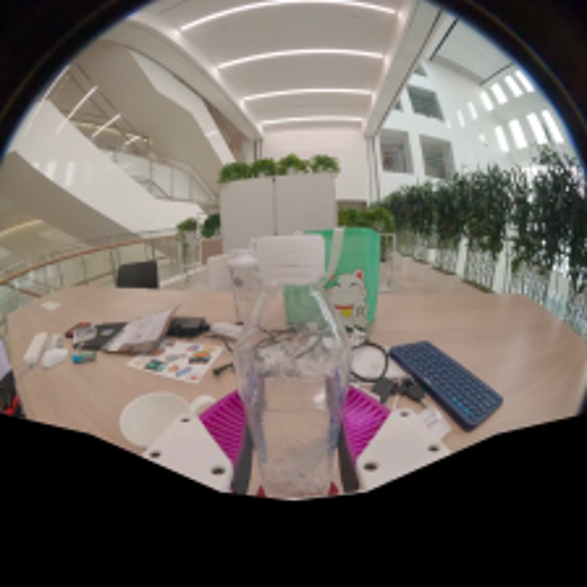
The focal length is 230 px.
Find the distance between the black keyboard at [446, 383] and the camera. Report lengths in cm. 32.2
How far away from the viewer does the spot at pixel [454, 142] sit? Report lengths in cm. 372.4
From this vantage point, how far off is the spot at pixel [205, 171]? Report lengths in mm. 5352
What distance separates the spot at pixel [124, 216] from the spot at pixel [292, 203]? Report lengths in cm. 299.8
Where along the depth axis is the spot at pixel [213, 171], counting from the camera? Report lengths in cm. 559.8
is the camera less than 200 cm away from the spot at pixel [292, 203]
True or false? false
